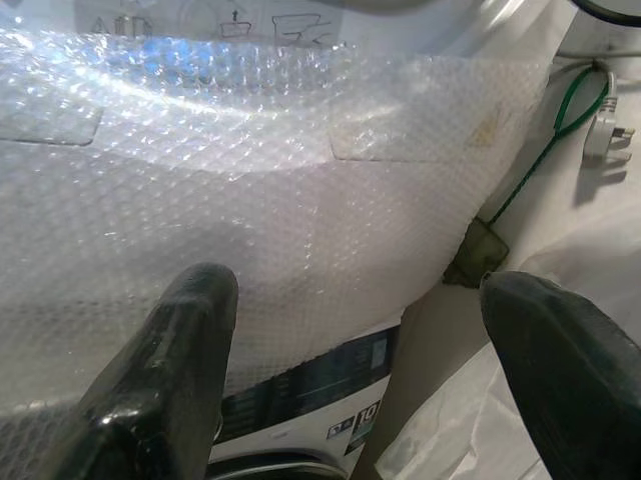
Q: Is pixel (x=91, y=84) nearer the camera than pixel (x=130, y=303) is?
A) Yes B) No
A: A
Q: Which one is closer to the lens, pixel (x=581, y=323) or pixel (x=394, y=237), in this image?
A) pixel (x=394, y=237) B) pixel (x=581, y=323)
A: B
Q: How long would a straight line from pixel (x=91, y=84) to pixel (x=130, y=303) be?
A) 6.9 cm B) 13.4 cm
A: B
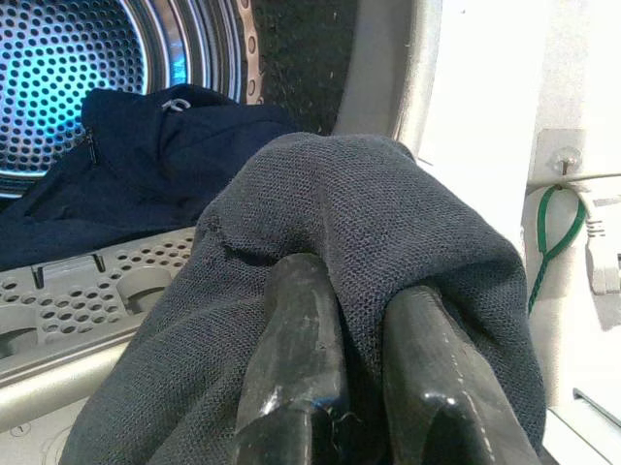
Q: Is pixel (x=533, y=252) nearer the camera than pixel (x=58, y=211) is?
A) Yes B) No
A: B
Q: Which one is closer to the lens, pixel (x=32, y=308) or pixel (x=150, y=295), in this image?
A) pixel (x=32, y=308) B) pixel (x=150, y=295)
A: A
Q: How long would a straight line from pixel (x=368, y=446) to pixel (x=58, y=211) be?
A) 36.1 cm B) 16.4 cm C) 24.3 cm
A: C
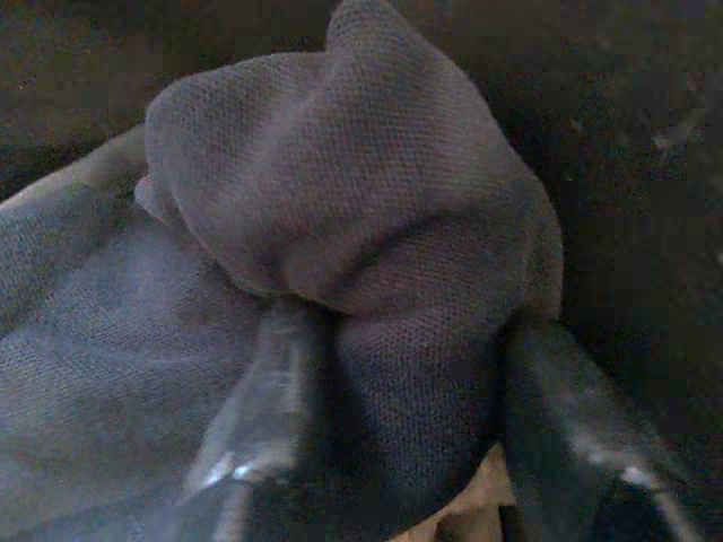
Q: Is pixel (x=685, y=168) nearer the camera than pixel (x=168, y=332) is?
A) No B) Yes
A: B
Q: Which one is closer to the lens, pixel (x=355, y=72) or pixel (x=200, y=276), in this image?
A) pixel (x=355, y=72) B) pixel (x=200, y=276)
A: A
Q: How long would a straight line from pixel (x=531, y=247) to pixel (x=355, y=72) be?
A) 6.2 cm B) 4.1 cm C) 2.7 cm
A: B
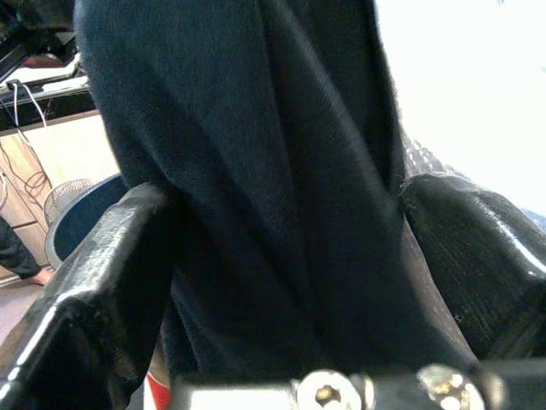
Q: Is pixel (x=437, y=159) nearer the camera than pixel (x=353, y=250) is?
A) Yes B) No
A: B
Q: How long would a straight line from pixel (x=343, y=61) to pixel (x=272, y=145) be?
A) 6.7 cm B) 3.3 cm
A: B
